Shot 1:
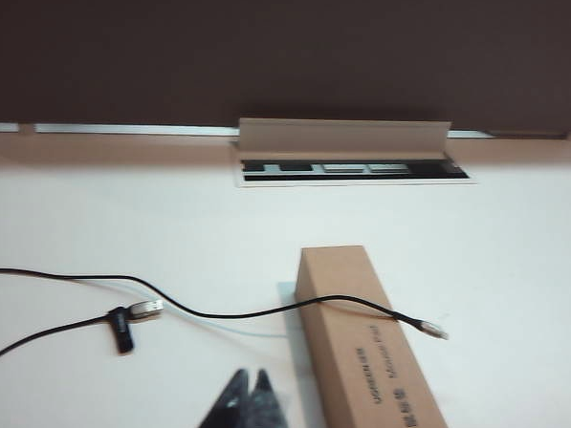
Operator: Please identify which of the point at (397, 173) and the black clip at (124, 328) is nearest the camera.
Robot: The black clip at (124, 328).
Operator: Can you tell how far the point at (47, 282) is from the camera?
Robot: 44.7 cm.
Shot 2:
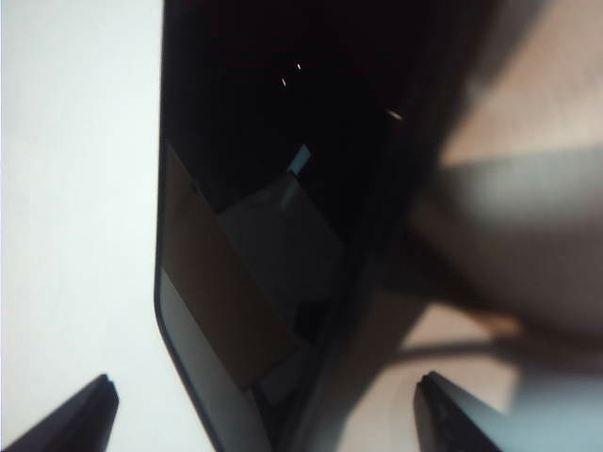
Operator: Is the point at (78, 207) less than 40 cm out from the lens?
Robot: Yes.
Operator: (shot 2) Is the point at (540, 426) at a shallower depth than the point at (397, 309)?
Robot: Yes.
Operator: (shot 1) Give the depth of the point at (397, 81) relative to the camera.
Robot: 71.0 cm.
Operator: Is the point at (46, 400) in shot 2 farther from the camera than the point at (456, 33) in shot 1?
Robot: No.
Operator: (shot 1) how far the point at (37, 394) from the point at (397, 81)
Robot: 63.6 cm.
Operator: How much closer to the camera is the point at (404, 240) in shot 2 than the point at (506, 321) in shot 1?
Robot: 35.1 cm.
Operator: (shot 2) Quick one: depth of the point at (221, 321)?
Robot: 15.7 cm.
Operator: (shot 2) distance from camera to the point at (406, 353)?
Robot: 11.3 cm.
